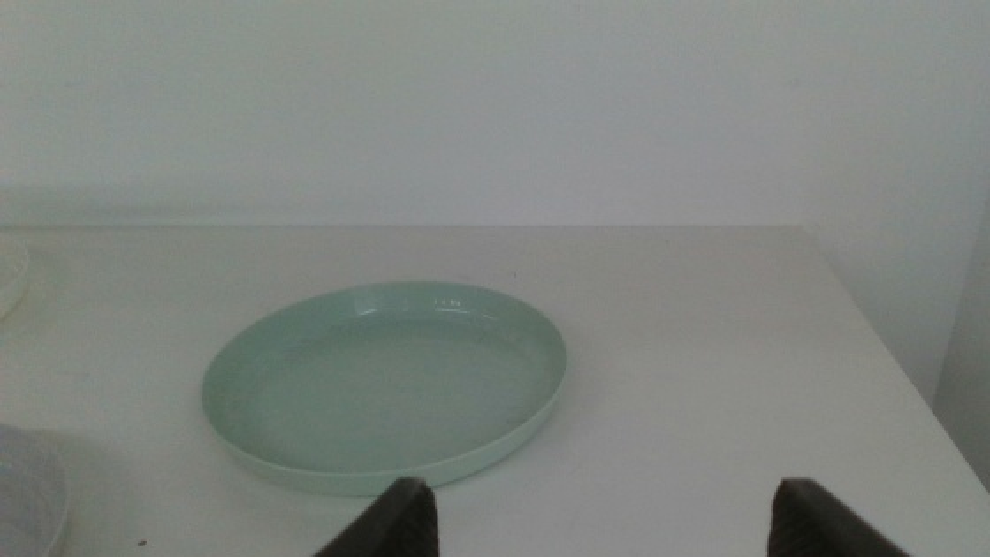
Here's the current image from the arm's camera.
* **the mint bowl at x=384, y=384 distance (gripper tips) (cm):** 34.4
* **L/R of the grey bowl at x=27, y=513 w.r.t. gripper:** left
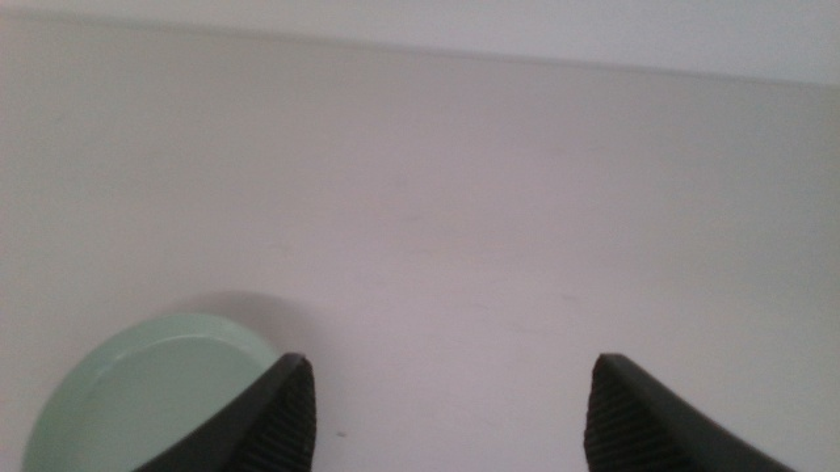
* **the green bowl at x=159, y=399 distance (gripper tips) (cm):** 38.1
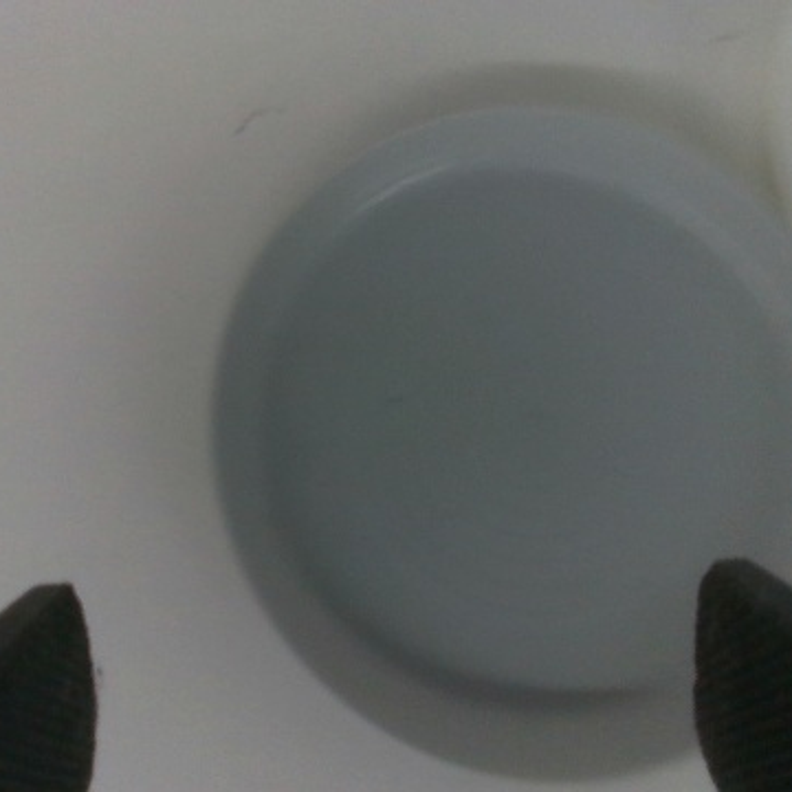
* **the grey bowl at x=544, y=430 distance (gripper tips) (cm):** 18.1
